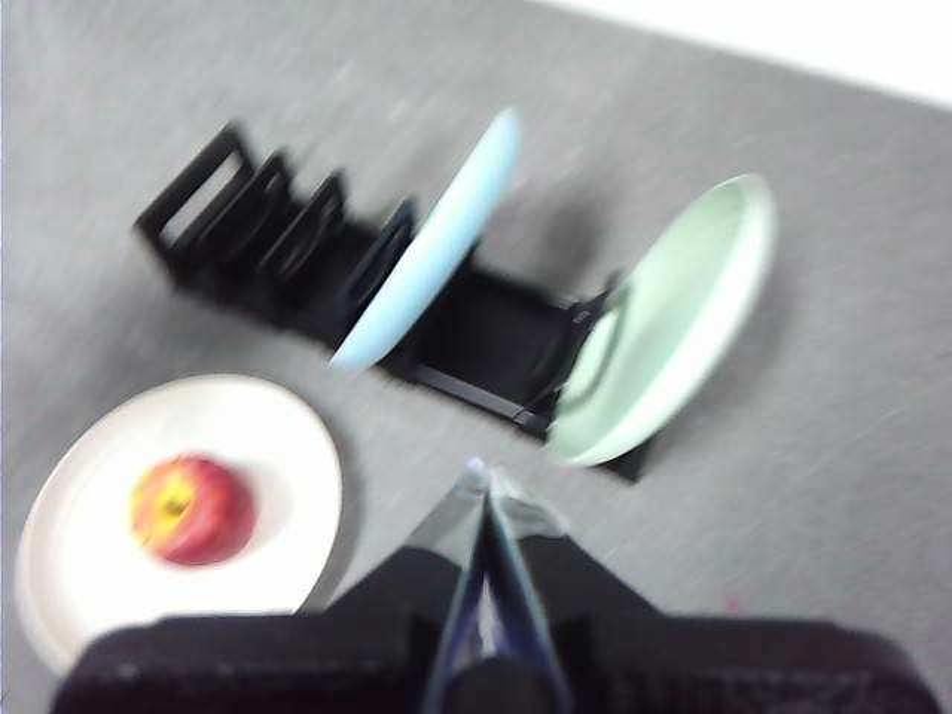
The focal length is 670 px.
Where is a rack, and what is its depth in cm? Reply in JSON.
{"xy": [299, 246], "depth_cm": 50.8}
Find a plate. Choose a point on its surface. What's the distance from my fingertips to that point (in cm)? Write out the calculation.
Where the fingertips would meet: at (487, 484), depth ≈ 13.4 cm
Plate: at (283, 461), depth ≈ 47.7 cm
Forward = object depth − fingertip depth = 47.7 − 13.4 = 34.3 cm
Right of the fingertips ≈ -14.5 cm
Down from the fingertips ≈ 5.0 cm
Straight-line distance = √(forward² + right² + down²) = √(34.3² + (-14.5)² + 5.0²) = 37.6 cm
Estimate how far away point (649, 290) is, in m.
0.460
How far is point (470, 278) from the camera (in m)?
0.545
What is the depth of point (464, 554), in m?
0.094
